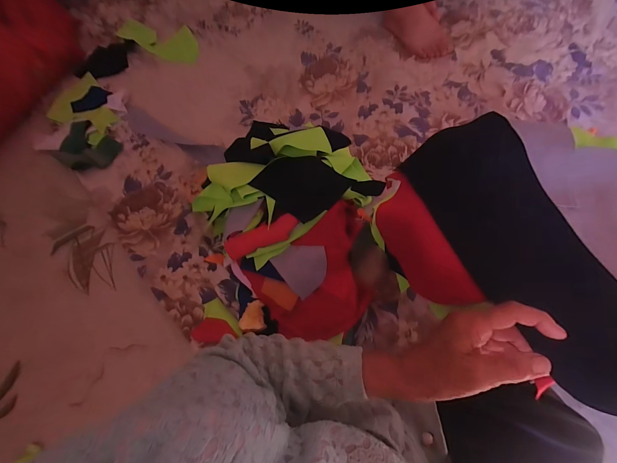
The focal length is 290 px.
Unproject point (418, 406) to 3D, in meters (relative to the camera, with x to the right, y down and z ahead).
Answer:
(0.156, 0.249, 0.409)

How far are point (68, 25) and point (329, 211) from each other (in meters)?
0.958

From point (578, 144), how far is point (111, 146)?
2.857ft

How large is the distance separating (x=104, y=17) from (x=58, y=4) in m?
0.114

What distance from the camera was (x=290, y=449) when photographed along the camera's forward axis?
0.218 meters

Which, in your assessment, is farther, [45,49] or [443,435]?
[45,49]

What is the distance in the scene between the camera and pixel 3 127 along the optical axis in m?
0.671

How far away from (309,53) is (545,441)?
0.938 metres

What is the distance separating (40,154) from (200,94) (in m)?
0.385

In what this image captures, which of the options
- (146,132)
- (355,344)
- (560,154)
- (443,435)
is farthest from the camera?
(146,132)

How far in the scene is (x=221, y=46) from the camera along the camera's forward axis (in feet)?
2.691

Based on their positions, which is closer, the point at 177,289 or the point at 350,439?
the point at 350,439

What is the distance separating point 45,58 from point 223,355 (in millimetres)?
905

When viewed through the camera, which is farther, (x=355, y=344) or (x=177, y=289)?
(x=177, y=289)

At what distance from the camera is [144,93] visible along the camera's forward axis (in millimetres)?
751

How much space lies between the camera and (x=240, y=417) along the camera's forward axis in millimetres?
171

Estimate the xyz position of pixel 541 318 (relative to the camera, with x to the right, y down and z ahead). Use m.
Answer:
(0.194, 0.072, 0.237)

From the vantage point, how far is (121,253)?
61.9 centimetres

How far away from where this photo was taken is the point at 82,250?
620mm

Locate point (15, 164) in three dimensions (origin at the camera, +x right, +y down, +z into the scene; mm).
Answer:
(-645, -149, 643)

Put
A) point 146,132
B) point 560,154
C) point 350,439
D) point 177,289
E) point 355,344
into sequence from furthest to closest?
point 146,132
point 177,289
point 355,344
point 560,154
point 350,439

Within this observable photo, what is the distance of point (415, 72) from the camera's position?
2.451 ft

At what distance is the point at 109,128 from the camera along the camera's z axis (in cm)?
69.4
